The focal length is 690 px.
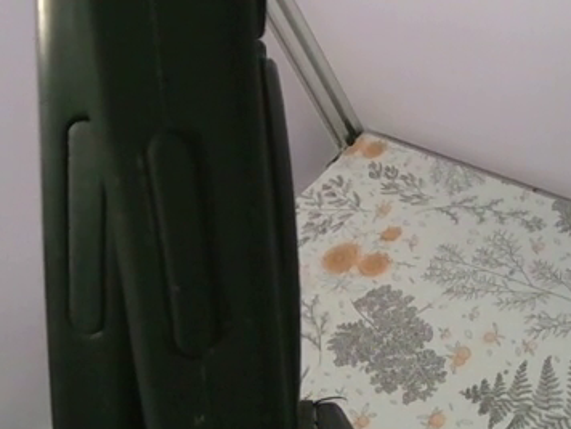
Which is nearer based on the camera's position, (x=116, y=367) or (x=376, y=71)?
(x=116, y=367)

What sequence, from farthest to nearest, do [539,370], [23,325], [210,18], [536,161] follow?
[23,325], [536,161], [539,370], [210,18]

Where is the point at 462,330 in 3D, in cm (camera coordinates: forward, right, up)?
(57.2, 14.4, -9.4)

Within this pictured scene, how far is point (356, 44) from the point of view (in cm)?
71.2

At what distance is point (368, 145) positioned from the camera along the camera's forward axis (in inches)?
31.72

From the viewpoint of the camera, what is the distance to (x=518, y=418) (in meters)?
0.498

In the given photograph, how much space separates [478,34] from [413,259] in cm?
21.3

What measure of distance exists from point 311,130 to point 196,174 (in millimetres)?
811

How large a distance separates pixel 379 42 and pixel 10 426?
0.573 m

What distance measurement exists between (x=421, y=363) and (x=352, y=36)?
0.338m

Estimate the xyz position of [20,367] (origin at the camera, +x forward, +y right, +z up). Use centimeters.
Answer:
(74.0, -29.0, -16.6)

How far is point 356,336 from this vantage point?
617mm

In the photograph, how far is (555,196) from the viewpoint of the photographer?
24.59 inches

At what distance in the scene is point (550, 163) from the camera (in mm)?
606

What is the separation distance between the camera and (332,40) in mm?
750

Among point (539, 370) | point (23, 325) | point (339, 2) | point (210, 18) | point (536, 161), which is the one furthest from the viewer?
point (23, 325)

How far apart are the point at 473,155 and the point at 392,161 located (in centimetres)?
10.1

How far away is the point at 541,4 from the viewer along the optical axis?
1.553 feet

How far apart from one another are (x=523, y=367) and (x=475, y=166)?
0.797 ft

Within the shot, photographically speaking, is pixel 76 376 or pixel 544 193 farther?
pixel 544 193

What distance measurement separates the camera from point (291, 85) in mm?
808

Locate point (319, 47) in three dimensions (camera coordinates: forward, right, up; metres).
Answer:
(0.784, 0.038, 0.190)

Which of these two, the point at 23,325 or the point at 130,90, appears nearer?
the point at 130,90
